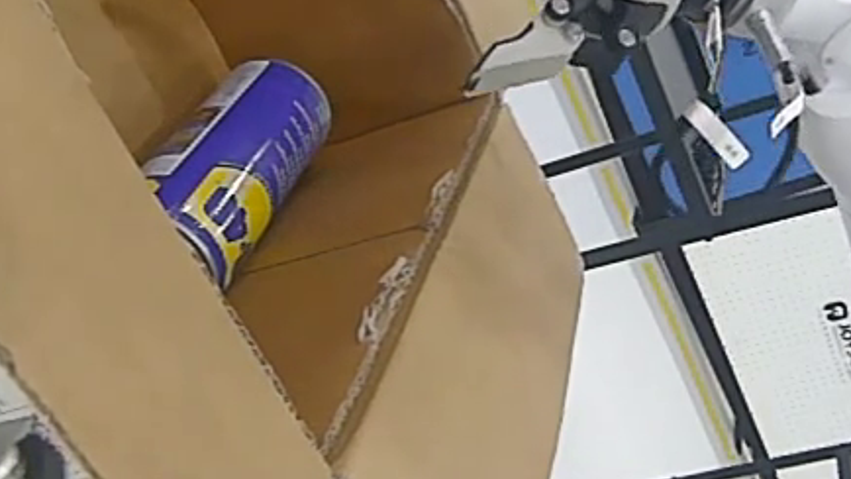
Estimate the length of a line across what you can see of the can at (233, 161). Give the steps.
Real size ≈ 5.9 cm
Endpoints: (187, 130), (290, 199)
Size in pixels = √((290 - 187)² + (199 - 130)²) = 124 px
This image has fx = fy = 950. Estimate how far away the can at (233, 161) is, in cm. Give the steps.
Distance = focal length · real size / size in pixels = 950 · 5.9 / 124 = 45.2 cm
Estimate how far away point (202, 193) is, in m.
0.419
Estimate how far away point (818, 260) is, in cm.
353.7
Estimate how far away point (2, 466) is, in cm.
8.5
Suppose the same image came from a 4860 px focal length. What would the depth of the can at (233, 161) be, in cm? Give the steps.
Distance = focal length · real size / size in pixels = 4860 · 5.9 / 124 = 231.2 cm
